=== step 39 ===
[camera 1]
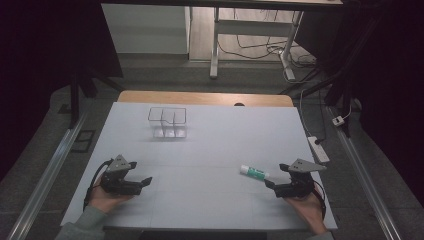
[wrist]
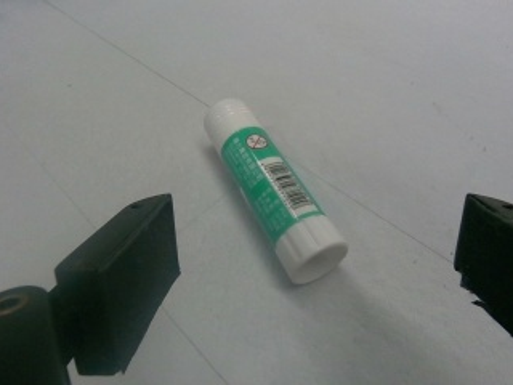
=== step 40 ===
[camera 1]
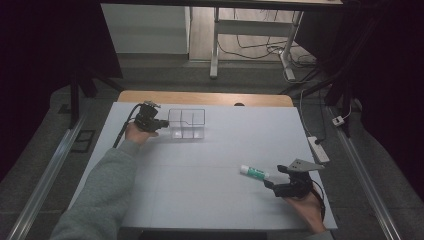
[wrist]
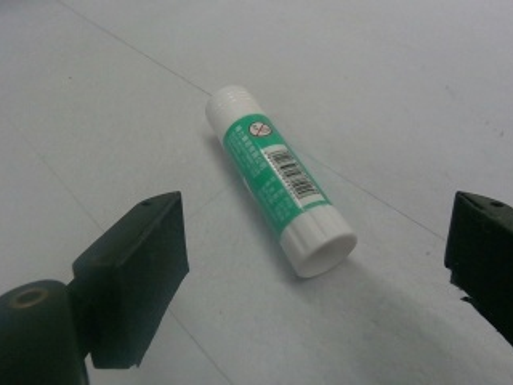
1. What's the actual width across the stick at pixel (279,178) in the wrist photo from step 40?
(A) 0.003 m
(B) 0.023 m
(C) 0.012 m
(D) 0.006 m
B
